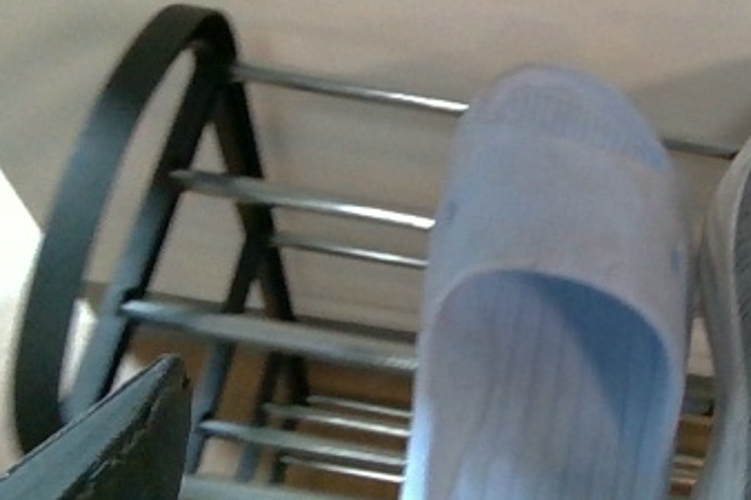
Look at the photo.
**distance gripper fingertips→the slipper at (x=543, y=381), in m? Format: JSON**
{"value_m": 0.218}

